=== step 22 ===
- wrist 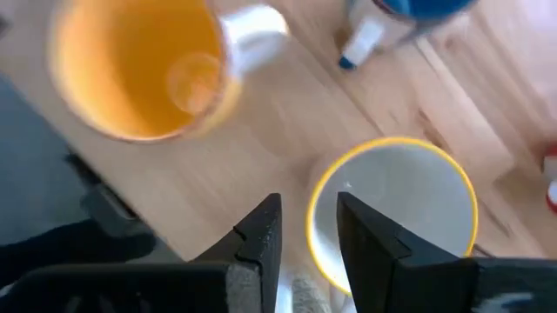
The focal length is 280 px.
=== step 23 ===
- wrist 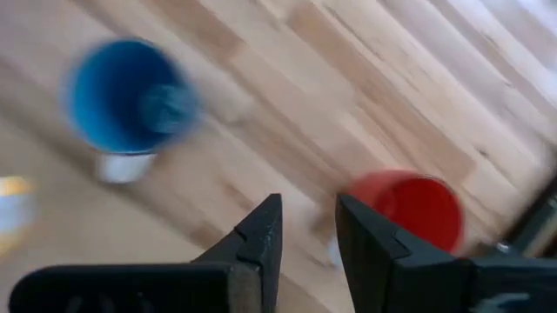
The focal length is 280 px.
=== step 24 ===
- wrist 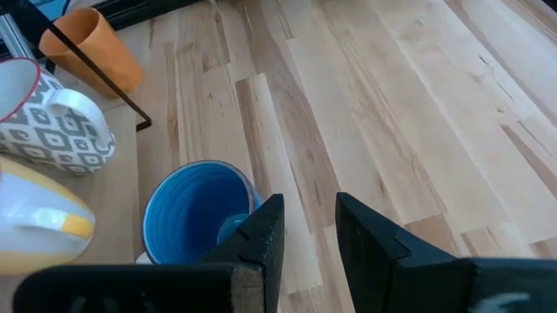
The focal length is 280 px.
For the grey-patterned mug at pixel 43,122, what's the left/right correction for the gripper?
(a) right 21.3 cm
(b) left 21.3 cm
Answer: b
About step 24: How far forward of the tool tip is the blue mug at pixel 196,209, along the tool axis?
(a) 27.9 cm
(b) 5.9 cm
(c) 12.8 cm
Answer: c
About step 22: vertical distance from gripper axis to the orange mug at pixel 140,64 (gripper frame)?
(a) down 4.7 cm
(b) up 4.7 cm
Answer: b
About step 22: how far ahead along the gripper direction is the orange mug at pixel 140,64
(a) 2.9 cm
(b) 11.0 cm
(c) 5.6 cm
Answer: b
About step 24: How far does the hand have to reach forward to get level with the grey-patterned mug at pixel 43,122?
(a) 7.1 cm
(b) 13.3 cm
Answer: b
